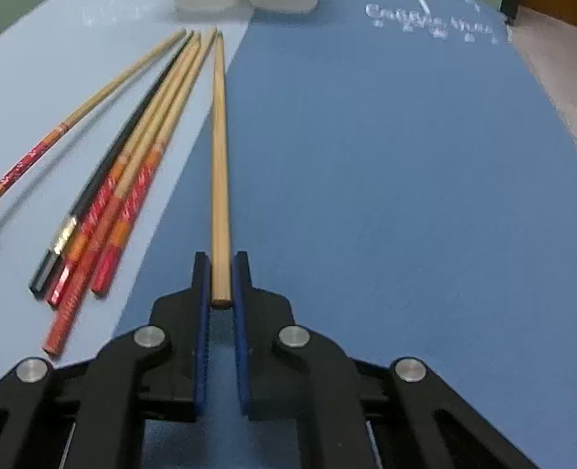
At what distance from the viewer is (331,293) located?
0.143m

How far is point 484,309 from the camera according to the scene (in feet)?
0.454

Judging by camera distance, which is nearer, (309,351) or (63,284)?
(309,351)

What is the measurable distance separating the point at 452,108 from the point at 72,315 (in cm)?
23.4

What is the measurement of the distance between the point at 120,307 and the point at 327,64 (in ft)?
0.658

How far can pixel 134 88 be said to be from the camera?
0.222 meters

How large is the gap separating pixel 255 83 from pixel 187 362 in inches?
7.50

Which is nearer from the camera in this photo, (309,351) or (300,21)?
(309,351)

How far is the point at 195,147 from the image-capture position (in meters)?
0.188

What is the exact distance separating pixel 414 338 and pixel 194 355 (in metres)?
0.086

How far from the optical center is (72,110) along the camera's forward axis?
0.209 m

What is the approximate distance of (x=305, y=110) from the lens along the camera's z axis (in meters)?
0.207

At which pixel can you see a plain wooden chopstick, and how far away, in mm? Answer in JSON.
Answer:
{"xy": [219, 145], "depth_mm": 180}

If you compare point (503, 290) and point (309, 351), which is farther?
point (503, 290)

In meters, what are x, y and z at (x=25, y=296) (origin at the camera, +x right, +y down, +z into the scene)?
(-0.110, 0.032, 0.132)

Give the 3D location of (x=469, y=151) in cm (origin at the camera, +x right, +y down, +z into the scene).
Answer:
(10.3, -4.2, 19.1)

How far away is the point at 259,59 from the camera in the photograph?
0.241 m

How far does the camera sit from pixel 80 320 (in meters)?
0.129
